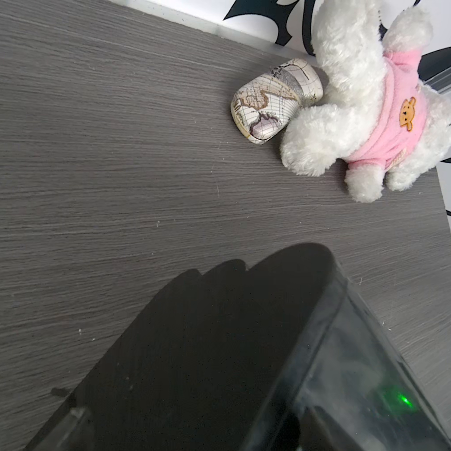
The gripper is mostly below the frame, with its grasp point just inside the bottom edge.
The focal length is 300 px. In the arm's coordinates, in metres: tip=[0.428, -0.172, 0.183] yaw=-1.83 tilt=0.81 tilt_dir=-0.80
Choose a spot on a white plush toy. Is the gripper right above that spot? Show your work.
White plush toy: pixel (386, 125)
Going straight down, the gripper lands at: (91, 363)
Error right in the image ≈ 0.335 m
Error up in the image ≈ 0.262 m
Image right, in the arm's axes = (cos(yaw), sin(yaw)) = (cos(-1.83), sin(-1.83)) = (-0.256, -0.967)
Image up, in the arm's axes = (-sin(yaw), cos(yaw)) = (0.967, -0.256)
Move = error right × image right + error up × image up = 0.335 × (-0.256, -0.967) + 0.262 × (0.967, -0.256) = (0.168, -0.391) m
Goal = tip + move = (0.428, -0.172) + (0.168, -0.391) = (0.596, -0.563) m
Length of the move = √(0.168² + (-0.391)²) = 0.426 m
Lined up (within 0.02 m)? 0.426 ≥ 0.02, so no
